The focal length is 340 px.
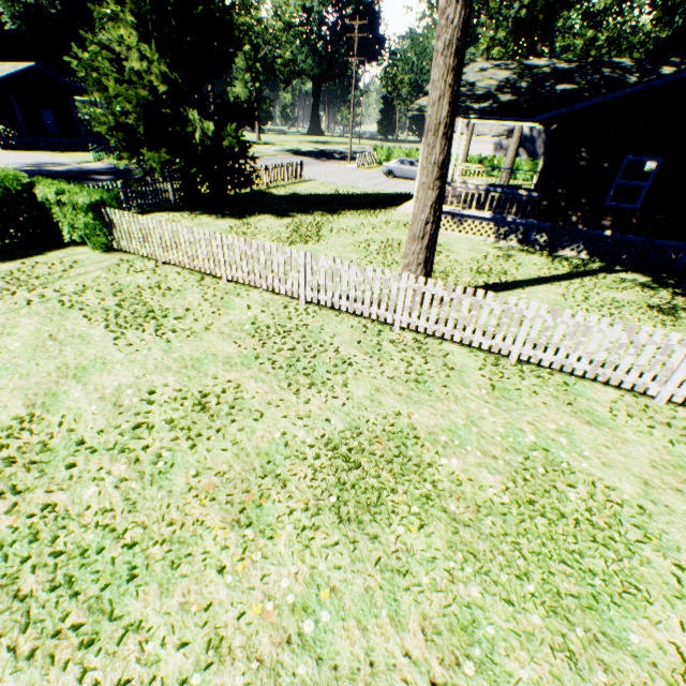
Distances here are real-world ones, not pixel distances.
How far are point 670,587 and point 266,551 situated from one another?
436cm

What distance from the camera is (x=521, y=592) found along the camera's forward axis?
3557 millimetres

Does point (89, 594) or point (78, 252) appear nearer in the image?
point (89, 594)

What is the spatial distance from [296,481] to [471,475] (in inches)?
93.9

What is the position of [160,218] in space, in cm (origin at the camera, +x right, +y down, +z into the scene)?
(-796, -544, 1495)

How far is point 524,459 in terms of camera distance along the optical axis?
16.3 feet

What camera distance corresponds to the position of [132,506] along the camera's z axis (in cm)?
409

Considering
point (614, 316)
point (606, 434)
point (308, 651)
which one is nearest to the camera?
point (308, 651)

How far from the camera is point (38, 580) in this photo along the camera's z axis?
11.2 feet

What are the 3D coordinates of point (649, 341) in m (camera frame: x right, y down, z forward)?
(5.21, -0.03, 5.84)

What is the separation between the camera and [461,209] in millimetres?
14703

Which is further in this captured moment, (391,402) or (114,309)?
(114,309)

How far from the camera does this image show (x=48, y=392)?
221 inches

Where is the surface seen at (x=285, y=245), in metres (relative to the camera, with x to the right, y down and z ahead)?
(-2.12, -3.59, 12.68)

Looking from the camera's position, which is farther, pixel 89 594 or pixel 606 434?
pixel 606 434

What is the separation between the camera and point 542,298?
392 inches

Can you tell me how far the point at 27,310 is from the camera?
7766 mm

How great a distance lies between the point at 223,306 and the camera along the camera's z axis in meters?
8.46

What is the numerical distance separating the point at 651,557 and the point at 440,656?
2804mm

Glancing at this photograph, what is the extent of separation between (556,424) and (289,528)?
4.53m

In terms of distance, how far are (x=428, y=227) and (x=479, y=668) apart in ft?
24.2

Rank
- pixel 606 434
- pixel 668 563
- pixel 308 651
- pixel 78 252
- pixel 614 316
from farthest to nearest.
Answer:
pixel 78 252 → pixel 614 316 → pixel 606 434 → pixel 668 563 → pixel 308 651

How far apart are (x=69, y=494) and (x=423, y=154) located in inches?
328
